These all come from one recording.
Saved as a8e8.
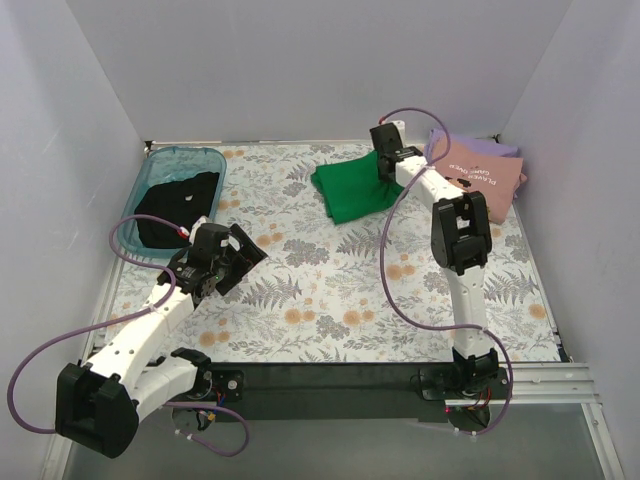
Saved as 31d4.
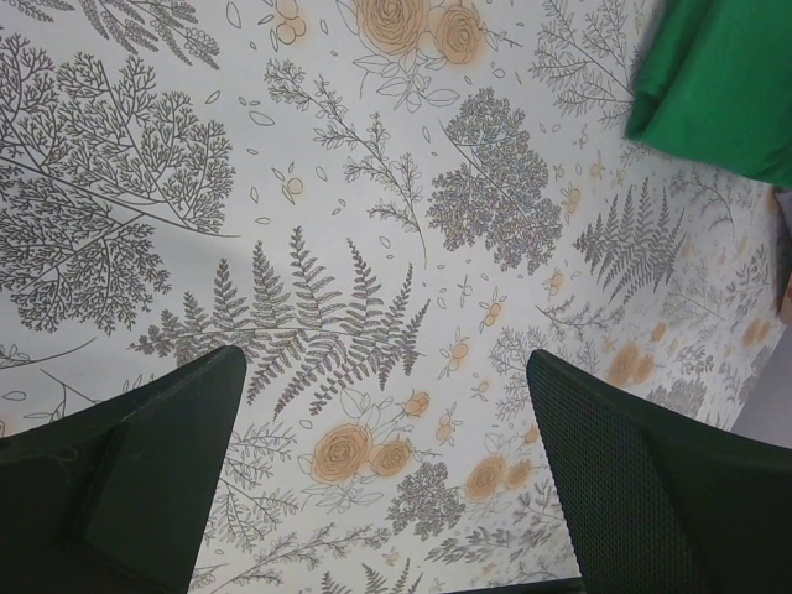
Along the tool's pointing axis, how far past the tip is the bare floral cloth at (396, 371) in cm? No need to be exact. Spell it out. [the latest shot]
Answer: Seven centimetres
